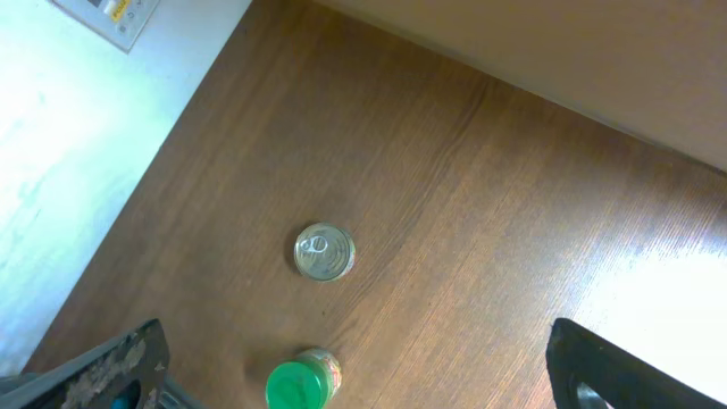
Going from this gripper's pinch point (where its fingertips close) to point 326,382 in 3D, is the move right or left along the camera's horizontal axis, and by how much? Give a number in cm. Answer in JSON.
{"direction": "left", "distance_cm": 3.8}

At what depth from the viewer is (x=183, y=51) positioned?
55.1 centimetres

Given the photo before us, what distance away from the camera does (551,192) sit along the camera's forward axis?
0.458 meters

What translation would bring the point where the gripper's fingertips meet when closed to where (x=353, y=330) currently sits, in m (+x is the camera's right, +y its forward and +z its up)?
(-0.008, 0.385, -0.130)

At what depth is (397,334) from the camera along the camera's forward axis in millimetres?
468

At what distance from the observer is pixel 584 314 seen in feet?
1.397

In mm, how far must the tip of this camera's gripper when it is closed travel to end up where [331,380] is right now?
378

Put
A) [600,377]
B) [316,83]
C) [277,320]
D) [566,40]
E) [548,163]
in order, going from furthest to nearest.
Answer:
[316,83], [277,320], [548,163], [566,40], [600,377]

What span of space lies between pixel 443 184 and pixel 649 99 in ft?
0.778

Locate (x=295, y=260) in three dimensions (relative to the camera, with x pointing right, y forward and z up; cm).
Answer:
(-8.4, 48.0, -7.5)

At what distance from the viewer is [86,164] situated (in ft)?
1.668

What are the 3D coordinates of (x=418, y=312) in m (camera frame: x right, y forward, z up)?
(0.074, 0.466, -0.139)

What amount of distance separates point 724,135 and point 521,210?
8.15 inches

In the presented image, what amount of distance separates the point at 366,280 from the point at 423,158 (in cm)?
18.0

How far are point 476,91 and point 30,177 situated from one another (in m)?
0.585

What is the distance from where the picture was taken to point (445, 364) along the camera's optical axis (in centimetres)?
44.9

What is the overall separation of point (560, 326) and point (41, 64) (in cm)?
54.6

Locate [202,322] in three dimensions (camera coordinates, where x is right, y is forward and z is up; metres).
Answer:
(-0.227, 0.529, -0.172)

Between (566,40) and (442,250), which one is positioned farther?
(442,250)

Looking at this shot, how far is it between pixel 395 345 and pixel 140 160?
481 mm

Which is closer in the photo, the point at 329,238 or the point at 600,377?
the point at 600,377

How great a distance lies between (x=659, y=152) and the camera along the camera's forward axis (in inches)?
17.26

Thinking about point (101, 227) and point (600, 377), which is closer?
point (600, 377)

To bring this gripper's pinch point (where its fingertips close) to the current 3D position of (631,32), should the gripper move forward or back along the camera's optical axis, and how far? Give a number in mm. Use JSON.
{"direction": "forward", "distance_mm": 235}

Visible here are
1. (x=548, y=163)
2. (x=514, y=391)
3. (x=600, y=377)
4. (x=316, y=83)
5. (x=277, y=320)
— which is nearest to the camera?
(x=600, y=377)

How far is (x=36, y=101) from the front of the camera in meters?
0.421

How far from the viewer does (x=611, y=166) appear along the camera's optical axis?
0.447m
